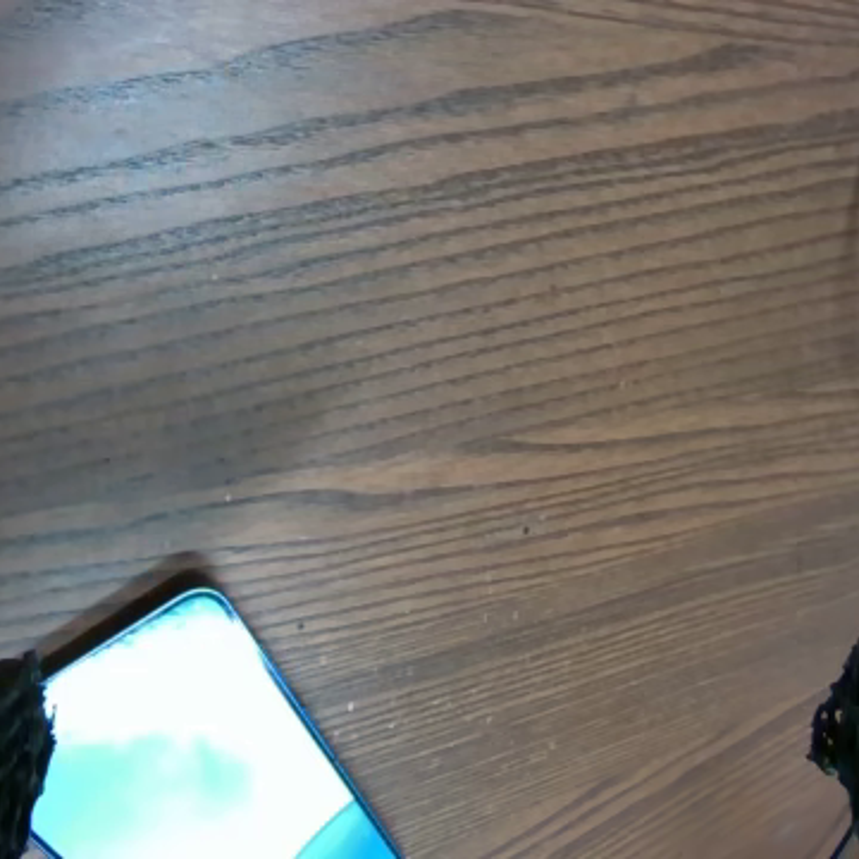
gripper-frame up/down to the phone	down by 11.1 cm
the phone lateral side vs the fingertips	left
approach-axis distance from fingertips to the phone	8.3 cm
